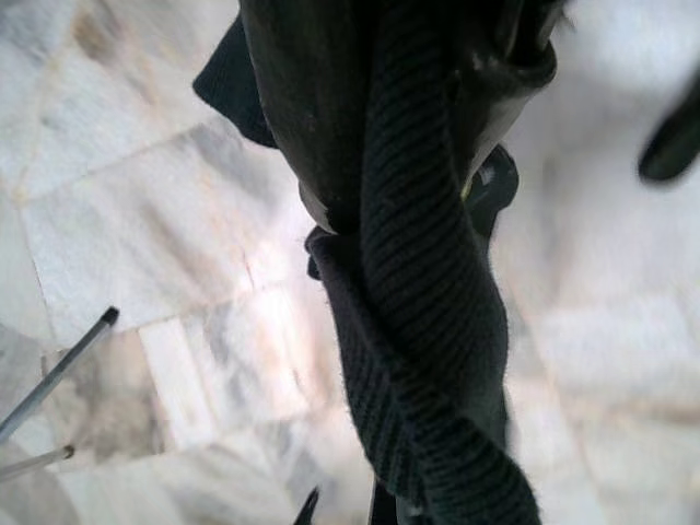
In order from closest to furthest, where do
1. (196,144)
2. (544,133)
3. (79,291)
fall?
(544,133), (196,144), (79,291)

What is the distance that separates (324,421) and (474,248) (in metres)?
0.891

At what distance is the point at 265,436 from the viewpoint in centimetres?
93.6

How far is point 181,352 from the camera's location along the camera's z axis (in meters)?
0.916

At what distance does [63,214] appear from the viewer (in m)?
0.889

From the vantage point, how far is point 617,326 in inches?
27.85

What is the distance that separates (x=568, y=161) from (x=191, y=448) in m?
0.962

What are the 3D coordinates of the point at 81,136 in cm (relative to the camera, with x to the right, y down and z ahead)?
(-51.3, -25.5, 82.8)

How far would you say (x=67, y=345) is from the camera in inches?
38.68

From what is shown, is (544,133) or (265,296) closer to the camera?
(544,133)

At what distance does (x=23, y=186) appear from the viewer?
890 millimetres

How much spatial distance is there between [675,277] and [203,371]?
0.874 metres

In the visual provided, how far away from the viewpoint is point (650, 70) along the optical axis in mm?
594

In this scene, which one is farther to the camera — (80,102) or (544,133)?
(80,102)

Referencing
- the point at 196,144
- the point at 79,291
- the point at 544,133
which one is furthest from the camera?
the point at 79,291

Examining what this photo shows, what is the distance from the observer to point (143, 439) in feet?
3.339

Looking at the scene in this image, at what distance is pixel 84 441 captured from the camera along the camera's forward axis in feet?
3.496

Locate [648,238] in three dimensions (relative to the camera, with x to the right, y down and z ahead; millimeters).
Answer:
(457, -46, 659)

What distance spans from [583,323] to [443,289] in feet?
2.507

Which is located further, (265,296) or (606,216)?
(265,296)

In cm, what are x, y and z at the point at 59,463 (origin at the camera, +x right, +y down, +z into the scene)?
(-74.7, 50.1, 111.4)

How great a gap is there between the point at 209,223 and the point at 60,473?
84.9 centimetres

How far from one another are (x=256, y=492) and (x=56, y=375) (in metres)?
0.493
